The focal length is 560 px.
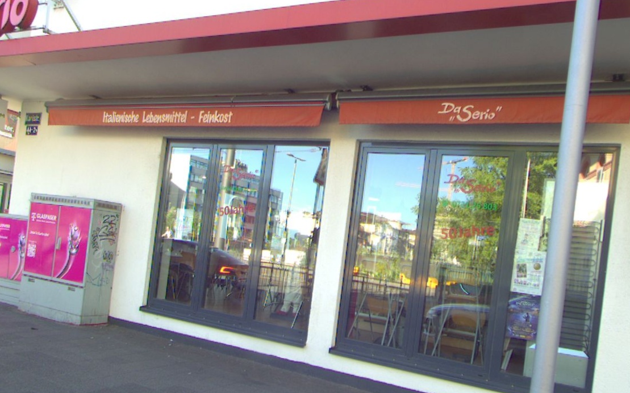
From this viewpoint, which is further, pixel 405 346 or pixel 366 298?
pixel 366 298

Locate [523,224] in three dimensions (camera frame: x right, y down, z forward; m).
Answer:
(2.09, 0.28, 5.67)

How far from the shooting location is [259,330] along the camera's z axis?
6.84 m

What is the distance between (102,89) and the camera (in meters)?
8.14

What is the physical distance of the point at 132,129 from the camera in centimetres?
830

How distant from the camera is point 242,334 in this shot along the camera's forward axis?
684 cm

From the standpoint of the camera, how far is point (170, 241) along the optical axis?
8.15 m

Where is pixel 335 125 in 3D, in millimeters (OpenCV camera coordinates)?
(239, -794, 6700)

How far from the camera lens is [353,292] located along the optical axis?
6.42 metres

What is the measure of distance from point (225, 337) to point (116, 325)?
78.4 inches

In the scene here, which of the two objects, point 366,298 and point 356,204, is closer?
point 356,204

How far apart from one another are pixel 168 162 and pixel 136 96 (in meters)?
1.10

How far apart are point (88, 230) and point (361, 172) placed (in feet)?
12.9

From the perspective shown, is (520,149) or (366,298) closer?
(520,149)

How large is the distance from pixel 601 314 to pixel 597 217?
90cm

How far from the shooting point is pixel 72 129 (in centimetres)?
890

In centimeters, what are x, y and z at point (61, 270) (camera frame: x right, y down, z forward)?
(-365, 102, 792)

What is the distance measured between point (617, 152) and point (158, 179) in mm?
5651

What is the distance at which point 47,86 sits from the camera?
332 inches

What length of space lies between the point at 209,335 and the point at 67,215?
275 centimetres

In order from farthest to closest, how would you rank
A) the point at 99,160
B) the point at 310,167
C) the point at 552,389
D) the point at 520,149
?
1. the point at 310,167
2. the point at 99,160
3. the point at 520,149
4. the point at 552,389

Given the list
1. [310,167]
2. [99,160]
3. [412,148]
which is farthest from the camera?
[310,167]

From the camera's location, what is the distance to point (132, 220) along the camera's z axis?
806 centimetres
